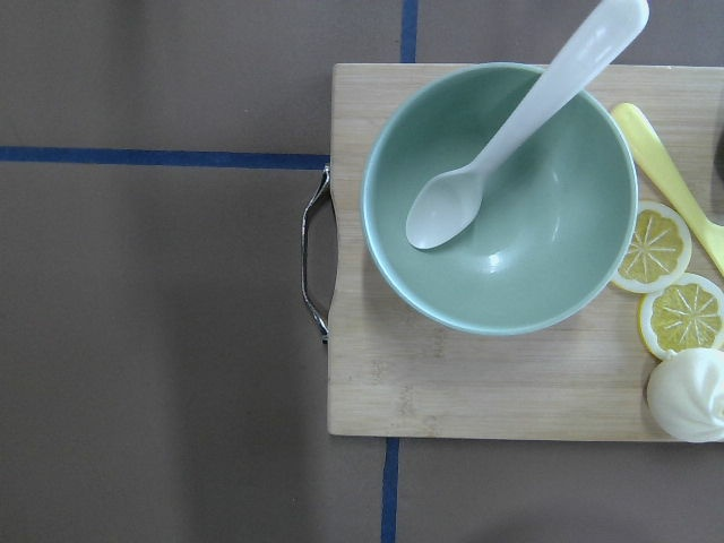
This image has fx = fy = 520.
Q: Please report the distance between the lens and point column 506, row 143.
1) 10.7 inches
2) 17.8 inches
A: 1
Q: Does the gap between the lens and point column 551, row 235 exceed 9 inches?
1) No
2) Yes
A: 2
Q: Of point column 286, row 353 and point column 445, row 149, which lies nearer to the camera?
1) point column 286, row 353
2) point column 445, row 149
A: 2
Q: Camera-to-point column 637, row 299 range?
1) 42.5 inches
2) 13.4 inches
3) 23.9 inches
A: 2
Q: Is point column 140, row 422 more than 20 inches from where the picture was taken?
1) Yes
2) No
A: 2
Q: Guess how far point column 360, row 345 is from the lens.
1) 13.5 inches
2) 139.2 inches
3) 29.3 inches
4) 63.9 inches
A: 1
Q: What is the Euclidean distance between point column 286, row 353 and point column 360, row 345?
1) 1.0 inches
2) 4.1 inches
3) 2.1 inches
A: 3
